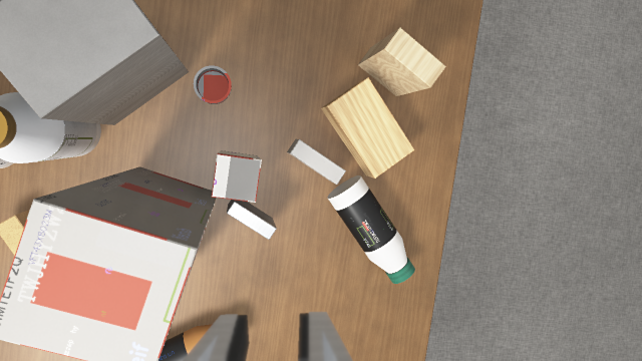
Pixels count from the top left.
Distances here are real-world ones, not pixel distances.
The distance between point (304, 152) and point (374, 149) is 72 millimetres.
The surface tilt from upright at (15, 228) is 89°.
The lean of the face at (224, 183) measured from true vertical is 90°.
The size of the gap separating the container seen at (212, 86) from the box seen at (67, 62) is 10 millimetres.
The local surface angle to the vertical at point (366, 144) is 90°.
